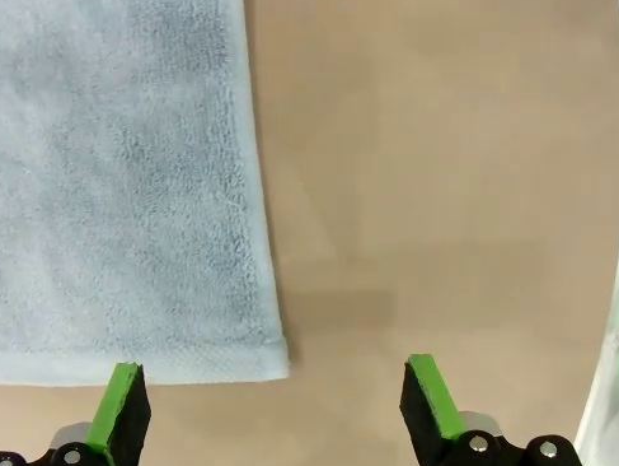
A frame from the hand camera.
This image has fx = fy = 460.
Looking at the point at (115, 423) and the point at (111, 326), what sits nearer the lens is the point at (115, 423).
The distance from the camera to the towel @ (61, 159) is 15.8cm.
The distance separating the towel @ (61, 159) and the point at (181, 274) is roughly 6.5cm.
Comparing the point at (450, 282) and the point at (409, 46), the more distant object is the point at (450, 282).
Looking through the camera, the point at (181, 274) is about 17.2cm away.
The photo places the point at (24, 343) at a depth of 18.1cm.
